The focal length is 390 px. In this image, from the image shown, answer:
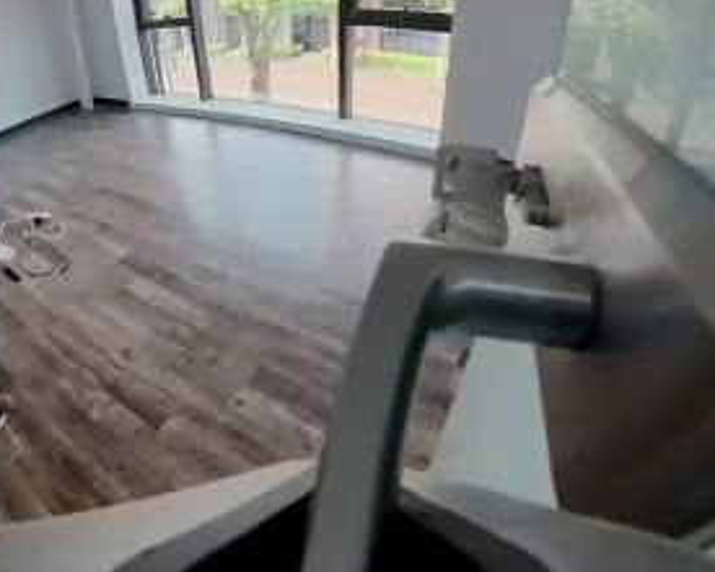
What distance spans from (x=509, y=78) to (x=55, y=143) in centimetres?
389.7

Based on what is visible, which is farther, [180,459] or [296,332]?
[296,332]

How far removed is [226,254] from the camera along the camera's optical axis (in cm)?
183.4

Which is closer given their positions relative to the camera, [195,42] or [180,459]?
[180,459]

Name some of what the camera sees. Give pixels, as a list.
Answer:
- lever handle (379, 430)

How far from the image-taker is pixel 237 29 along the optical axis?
304.3cm

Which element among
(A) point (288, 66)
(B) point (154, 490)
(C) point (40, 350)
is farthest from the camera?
(A) point (288, 66)

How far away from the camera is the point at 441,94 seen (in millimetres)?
2640

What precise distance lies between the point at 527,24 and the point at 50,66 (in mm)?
4777

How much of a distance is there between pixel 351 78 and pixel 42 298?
2.640 metres

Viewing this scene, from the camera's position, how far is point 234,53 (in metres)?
3.203

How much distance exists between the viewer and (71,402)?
3.855 feet

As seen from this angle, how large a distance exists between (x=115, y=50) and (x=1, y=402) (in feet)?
12.773

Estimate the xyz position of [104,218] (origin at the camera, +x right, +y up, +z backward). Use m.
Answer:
(-1.491, 0.385, -2.038)

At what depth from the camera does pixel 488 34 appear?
2.063 m

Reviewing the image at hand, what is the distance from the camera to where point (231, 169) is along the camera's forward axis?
251.7 cm

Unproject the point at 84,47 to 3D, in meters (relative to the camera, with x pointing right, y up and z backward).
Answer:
(-3.130, 2.695, -3.442)

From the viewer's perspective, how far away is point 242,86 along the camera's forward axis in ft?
11.147
